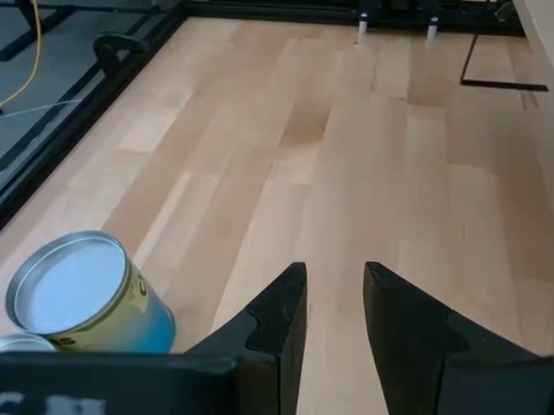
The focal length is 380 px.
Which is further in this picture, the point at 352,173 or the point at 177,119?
the point at 177,119

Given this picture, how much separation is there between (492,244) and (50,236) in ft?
1.36

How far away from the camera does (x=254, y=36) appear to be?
23.76 inches

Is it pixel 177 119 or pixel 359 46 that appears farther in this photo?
pixel 359 46

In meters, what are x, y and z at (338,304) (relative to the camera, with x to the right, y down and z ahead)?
(0.051, 0.080, 0.301)

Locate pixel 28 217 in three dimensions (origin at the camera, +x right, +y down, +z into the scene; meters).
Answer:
(-0.251, 0.010, 0.389)

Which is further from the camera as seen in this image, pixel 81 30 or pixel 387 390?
pixel 81 30

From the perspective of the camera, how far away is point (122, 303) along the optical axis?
0.22 meters

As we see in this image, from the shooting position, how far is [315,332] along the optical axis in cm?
28.9

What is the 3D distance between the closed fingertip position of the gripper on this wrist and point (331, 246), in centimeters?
23.2

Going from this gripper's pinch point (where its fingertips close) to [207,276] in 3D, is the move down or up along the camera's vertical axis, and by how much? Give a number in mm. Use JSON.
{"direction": "down", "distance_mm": 40}

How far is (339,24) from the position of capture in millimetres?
609

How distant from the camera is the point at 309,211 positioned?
36.5 cm

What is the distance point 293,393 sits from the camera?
7.5 centimetres

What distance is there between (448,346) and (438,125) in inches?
16.76

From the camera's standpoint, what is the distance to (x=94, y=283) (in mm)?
224

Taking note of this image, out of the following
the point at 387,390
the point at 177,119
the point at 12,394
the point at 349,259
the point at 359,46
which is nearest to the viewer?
the point at 12,394

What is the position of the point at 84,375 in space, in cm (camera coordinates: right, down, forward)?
(-1.8, 1.6, 3.7)

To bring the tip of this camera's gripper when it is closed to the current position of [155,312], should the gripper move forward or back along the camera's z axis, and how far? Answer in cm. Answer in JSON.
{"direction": "forward", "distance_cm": 15.2}

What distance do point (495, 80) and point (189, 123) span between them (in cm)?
40.6

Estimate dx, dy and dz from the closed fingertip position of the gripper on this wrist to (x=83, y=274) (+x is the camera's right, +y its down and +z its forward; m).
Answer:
(-0.132, 0.020, 0.120)

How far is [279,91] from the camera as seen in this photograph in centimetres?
49.9

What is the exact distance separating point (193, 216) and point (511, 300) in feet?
0.96

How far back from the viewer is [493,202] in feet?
1.16

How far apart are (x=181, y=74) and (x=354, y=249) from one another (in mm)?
372

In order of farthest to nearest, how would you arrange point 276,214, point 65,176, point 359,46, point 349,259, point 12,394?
point 359,46, point 65,176, point 276,214, point 349,259, point 12,394

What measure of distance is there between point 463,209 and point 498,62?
29.0 centimetres
